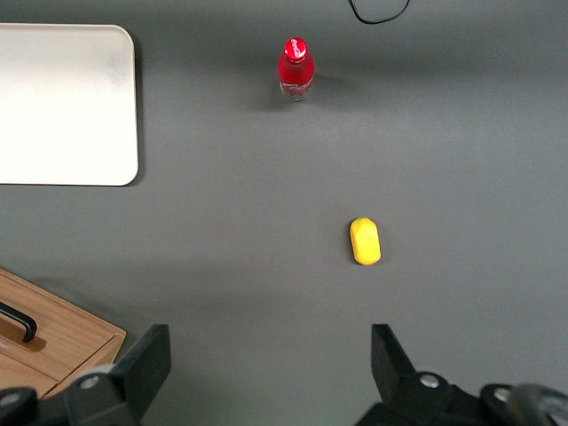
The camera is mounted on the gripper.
In three-dimensional space, how far apart are the spot at x=423, y=327 and the yellow lemon seen at x=365, y=241 (centimetres)? Number only.
21.3
In three-dimensional space, how far apart are the cream-white rectangular tray seen at x=63, y=106 and the spot at x=172, y=227 (centimetres)? Number only.
28.1
In three-dimensional space, how far apart are the spot at x=76, y=64 and the spot at x=129, y=132 (centimetres)? Number only.
14.4
In three-dimensional space, how far apart are the spot at x=264, y=271 and the spot at x=234, y=17 (centimetres)? Number only.
43.7
